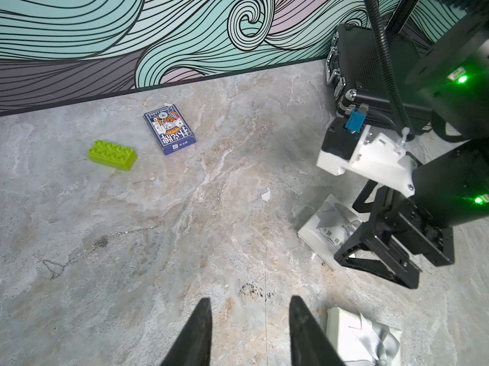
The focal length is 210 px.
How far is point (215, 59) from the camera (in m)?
0.498
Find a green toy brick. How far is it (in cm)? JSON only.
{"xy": [112, 154], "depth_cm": 33.0}
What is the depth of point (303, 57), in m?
0.598
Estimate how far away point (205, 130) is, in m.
0.402
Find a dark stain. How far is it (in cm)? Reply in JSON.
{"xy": [253, 290], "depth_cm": 27.4}
